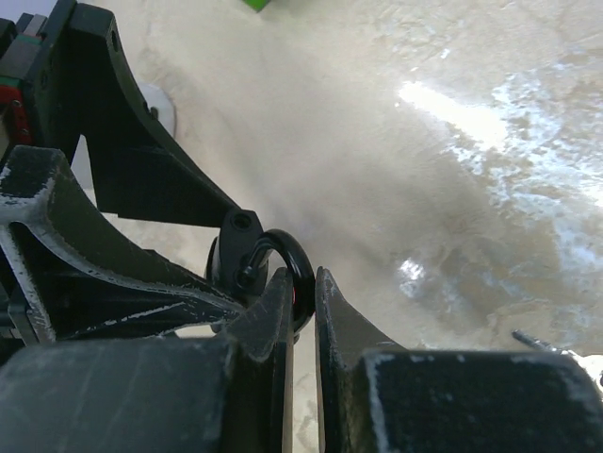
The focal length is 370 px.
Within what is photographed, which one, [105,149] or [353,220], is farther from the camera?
[353,220]

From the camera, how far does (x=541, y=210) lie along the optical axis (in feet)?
0.566

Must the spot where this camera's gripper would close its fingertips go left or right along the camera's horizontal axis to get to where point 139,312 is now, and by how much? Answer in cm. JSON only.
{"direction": "left", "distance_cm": 6.7}

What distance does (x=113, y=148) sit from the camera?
0.535 feet

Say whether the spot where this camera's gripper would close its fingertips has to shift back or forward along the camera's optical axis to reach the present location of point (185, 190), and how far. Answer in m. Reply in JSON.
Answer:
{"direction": "forward", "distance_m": 0.038}

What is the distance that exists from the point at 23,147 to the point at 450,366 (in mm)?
107

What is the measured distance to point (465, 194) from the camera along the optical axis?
0.192 m

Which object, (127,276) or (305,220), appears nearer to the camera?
(127,276)

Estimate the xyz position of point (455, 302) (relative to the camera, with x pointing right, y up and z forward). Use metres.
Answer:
(0.078, -0.037, 0.195)

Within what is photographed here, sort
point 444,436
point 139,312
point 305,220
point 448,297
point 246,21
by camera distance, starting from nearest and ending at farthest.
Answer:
point 444,436, point 139,312, point 448,297, point 305,220, point 246,21

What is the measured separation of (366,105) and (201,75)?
168 mm

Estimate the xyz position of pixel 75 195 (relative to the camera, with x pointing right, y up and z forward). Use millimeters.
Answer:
(-63, 10, 100)

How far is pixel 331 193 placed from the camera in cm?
24.1

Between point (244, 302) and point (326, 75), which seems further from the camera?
point (326, 75)

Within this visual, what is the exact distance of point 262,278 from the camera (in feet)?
0.594

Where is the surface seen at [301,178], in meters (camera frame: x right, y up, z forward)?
(-0.005, 0.037, 0.255)

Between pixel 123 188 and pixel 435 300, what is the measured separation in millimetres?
172

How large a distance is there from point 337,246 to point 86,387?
0.688 feet

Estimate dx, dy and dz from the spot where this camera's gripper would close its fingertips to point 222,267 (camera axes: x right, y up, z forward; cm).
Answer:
(-4.0, 0.1, 2.9)

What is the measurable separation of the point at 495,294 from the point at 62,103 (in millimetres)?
203

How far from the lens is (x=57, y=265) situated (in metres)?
0.112

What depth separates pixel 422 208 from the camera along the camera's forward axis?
206mm

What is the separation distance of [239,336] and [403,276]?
0.149m

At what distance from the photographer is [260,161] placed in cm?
27.7

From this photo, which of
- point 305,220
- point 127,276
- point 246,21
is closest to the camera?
point 127,276

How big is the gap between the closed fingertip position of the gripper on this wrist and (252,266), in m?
0.033

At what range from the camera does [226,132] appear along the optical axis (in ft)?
0.979
